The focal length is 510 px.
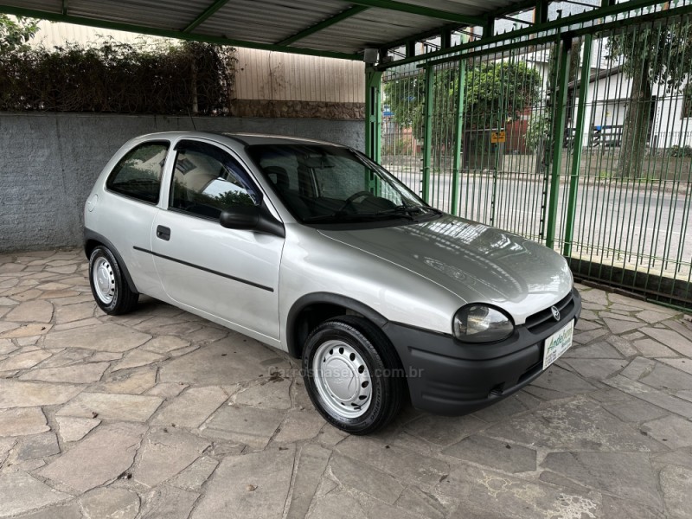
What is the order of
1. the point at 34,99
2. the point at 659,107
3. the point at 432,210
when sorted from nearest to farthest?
the point at 432,210 < the point at 659,107 < the point at 34,99

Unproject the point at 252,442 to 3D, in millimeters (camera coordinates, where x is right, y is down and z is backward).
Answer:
(-535, 1042, -2887)

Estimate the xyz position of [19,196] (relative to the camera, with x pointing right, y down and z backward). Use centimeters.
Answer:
(-473, -91, -734)

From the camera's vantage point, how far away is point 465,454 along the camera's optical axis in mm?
2812

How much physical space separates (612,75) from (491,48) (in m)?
1.57

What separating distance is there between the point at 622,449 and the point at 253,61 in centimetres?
780

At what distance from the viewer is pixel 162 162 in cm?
405

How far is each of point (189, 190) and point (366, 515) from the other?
100 inches

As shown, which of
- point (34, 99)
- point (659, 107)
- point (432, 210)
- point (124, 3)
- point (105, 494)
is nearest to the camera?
point (105, 494)

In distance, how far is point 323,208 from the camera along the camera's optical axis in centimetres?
340

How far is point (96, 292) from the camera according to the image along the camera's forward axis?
16.0ft

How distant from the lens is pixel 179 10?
6.33m

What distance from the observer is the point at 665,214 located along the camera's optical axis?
18.3 feet

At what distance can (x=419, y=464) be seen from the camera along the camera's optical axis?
8.91ft

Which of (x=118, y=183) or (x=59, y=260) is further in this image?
(x=59, y=260)

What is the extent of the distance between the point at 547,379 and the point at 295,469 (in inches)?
79.3

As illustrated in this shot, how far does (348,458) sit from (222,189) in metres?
1.96

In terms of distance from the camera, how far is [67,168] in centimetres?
755

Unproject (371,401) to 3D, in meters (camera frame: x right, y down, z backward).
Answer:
(0.14, 0.79, -2.80)

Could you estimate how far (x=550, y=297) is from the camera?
2910 mm

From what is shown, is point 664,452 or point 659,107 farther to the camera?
point 659,107

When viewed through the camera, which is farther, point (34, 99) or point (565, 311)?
point (34, 99)

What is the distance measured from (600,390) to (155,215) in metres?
3.52
